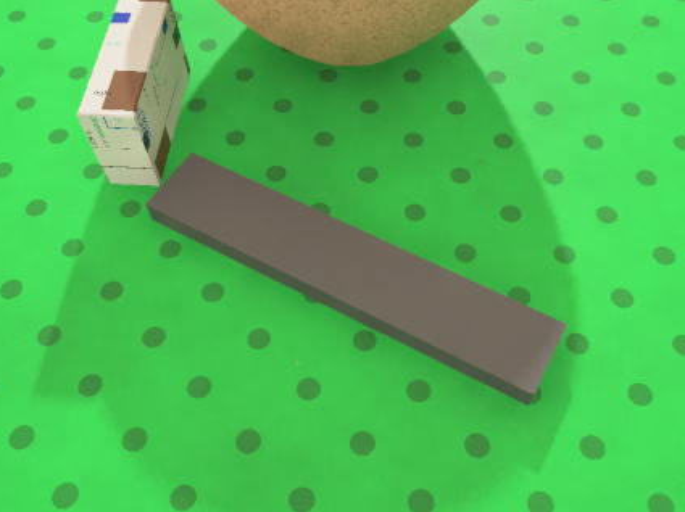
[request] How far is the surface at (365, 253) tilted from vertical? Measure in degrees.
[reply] 90 degrees
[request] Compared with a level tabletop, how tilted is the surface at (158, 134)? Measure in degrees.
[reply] 90 degrees
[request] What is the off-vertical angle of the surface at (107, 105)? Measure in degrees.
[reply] 89 degrees
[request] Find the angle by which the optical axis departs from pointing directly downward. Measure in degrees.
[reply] 33 degrees
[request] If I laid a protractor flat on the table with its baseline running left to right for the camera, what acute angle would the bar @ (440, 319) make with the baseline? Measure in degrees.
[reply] 30 degrees
